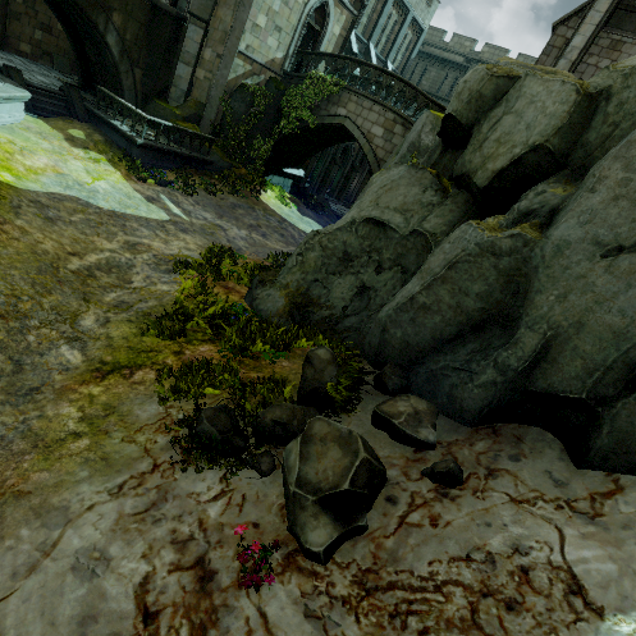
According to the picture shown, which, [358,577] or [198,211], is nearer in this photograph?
[358,577]

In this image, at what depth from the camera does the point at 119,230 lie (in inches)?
437

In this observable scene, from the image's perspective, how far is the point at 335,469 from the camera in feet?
13.6

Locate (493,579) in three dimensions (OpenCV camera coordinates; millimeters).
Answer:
(1498, 2248, 3698)

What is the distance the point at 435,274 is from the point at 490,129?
3.40m

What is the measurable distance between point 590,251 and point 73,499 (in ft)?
20.5

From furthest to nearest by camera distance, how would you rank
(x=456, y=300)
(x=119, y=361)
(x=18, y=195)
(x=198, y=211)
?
(x=198, y=211)
(x=18, y=195)
(x=119, y=361)
(x=456, y=300)

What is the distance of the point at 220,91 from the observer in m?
18.7

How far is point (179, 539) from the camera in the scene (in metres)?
4.00

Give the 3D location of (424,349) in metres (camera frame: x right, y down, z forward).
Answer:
(1.53, 0.46, 6.10)

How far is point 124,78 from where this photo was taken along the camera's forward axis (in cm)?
1738

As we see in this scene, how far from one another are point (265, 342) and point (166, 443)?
2.58 m

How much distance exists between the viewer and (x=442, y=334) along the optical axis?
5912 millimetres

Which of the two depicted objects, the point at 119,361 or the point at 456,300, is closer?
the point at 456,300

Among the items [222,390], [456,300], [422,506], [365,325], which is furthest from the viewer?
[365,325]

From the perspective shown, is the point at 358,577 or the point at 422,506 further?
the point at 422,506

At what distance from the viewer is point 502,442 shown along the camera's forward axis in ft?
16.3

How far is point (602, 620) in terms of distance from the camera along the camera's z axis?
3.42 metres

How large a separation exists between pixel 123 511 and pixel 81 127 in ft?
56.9

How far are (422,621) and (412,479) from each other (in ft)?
4.51

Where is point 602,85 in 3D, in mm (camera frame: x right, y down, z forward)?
(3846, -3182, 5760)

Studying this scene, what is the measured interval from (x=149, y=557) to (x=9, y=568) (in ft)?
3.98

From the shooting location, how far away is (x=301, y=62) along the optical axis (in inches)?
957
